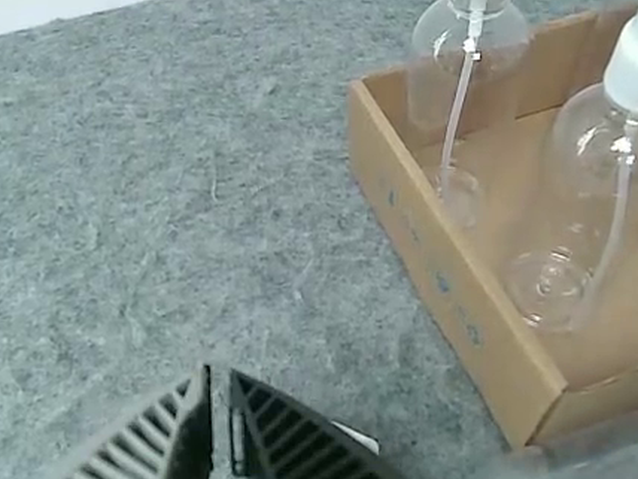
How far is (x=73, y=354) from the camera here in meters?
0.295

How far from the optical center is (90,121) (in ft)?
1.192

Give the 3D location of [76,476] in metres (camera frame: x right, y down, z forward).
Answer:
(-0.036, 0.035, 0.096)

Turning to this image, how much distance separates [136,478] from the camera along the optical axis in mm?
96

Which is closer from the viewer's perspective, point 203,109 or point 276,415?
point 276,415

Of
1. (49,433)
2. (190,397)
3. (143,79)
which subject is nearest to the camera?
(190,397)

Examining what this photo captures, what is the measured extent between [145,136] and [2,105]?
0.084 metres

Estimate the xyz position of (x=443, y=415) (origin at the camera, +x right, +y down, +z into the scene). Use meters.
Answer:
(0.052, 0.073, 0.283)

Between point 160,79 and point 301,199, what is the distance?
0.377ft

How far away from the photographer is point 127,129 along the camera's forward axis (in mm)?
362

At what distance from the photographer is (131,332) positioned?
30.2cm

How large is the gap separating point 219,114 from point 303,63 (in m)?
0.062

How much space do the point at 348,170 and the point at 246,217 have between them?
60 millimetres

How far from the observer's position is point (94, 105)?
370 millimetres

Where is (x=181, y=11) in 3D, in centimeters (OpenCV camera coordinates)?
(-8.4, -13.9, 41.5)

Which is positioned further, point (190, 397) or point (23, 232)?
point (23, 232)

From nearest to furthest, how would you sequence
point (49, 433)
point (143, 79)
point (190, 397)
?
point (190, 397), point (49, 433), point (143, 79)

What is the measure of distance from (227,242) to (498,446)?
0.152m

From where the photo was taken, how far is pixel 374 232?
13.11 inches

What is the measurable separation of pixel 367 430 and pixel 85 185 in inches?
7.34

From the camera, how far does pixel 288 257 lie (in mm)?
323

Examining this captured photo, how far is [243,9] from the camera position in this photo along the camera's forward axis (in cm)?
41.9

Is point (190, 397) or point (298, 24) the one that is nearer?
point (190, 397)
